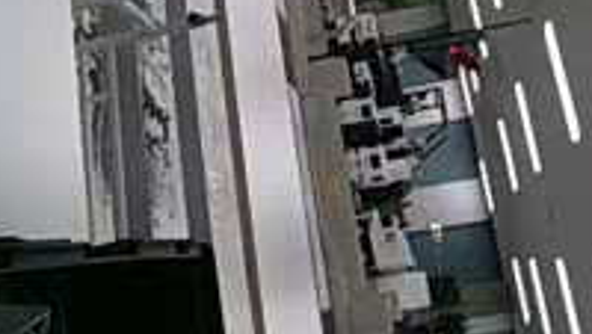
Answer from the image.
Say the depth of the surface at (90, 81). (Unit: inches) roughly 89.2 inches
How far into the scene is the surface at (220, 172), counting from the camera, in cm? roughly 367.2 centimetres
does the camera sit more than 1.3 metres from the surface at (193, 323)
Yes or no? no
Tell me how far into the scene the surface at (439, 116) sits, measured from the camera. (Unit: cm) roughly 903.7 centimetres
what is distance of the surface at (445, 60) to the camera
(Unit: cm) roughly 686.6 centimetres
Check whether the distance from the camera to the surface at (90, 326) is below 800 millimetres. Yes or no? yes
